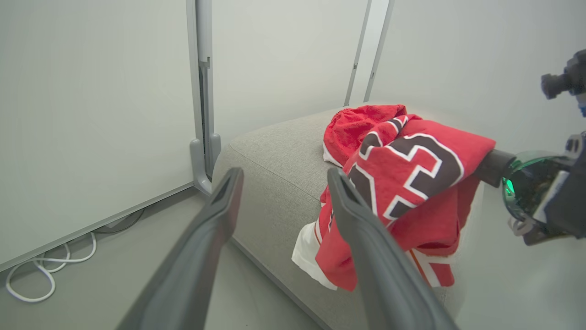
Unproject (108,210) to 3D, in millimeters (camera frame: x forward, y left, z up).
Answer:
(618, 526, -146)

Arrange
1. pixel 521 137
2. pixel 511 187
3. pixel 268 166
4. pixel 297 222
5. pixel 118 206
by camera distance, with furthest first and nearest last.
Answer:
pixel 521 137 → pixel 118 206 → pixel 268 166 → pixel 297 222 → pixel 511 187

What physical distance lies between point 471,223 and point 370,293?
1.417 feet

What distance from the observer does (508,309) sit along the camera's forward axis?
1.859 feet

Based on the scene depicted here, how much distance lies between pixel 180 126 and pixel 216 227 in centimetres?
71.9

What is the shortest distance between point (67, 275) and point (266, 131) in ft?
2.078

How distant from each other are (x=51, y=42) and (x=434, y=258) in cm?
71.4

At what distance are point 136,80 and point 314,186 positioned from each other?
0.528 meters

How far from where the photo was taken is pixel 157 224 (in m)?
0.723

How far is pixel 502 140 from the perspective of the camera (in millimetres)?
1030

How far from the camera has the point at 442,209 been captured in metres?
0.162

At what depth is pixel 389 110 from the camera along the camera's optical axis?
0.396m

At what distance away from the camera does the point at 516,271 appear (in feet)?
2.224

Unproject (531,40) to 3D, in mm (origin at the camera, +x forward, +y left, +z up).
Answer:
(844, -976, 487)

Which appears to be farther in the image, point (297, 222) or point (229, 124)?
point (229, 124)

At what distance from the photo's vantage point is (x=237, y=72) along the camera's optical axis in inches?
30.90

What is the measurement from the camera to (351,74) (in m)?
1.412

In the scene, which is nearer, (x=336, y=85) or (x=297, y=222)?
(x=297, y=222)

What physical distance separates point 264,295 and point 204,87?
636 mm

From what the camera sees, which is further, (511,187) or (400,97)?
(400,97)

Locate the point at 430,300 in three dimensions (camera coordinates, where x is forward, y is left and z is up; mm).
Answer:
(50, -32, -33)

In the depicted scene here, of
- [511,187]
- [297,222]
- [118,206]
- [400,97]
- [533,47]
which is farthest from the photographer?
[400,97]

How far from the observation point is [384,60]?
4.252 feet
